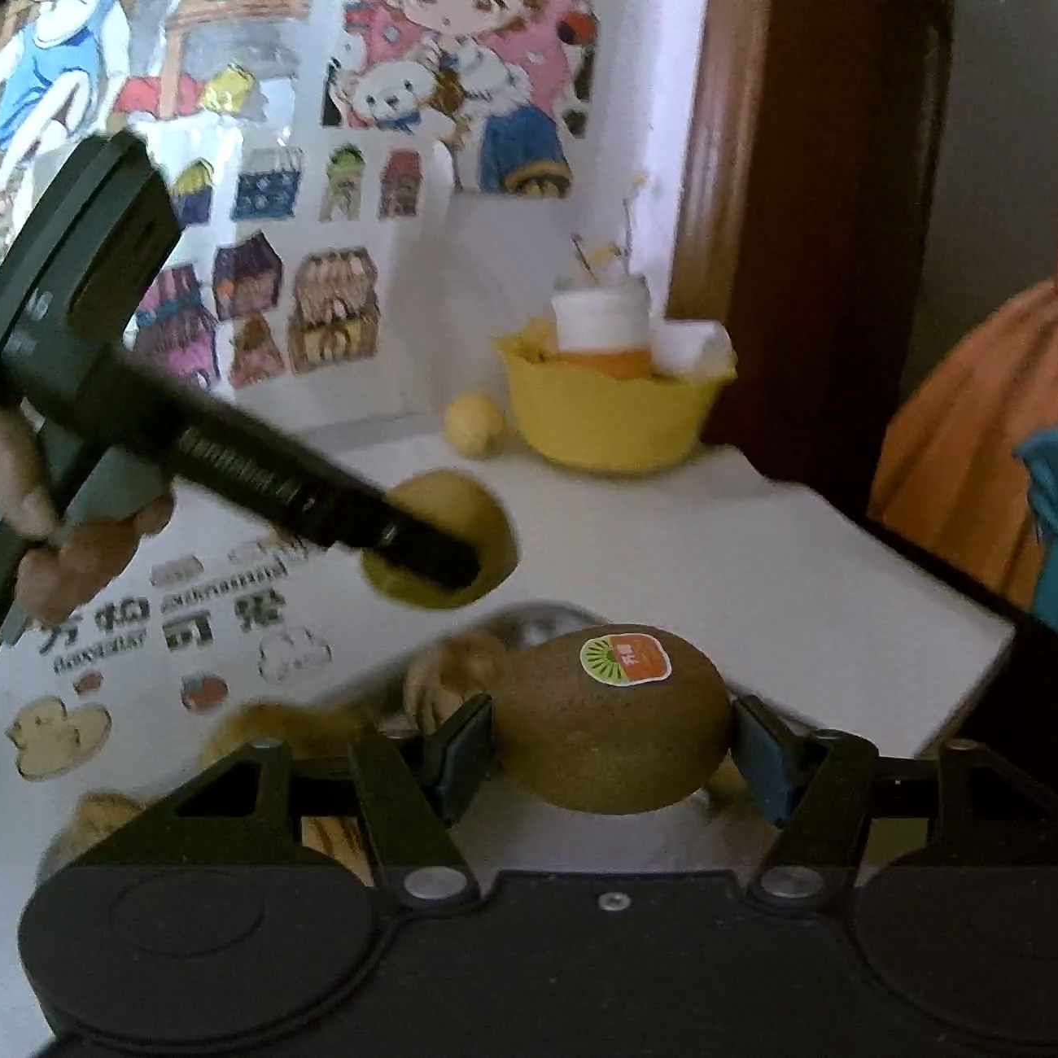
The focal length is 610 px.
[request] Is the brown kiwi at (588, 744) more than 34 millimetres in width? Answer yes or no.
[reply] yes
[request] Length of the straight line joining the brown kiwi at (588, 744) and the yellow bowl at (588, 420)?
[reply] Best guess: 369 millimetres.
